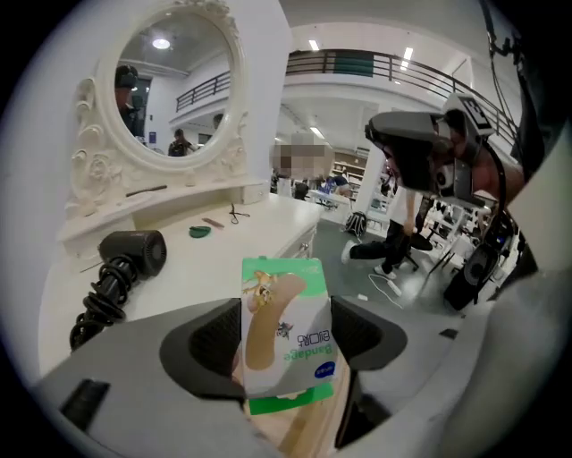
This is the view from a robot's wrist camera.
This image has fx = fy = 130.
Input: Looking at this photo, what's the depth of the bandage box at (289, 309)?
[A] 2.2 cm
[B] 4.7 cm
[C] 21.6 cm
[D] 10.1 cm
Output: [D]
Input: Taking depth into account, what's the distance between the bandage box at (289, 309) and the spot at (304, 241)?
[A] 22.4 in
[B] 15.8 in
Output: [B]
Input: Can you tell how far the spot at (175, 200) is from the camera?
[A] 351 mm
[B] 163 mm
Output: [A]
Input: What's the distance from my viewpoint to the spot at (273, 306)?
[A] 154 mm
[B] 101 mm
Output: [B]
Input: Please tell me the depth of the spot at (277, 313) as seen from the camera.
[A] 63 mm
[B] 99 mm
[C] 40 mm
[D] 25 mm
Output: [B]
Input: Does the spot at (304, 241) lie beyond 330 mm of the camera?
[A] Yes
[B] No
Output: [A]
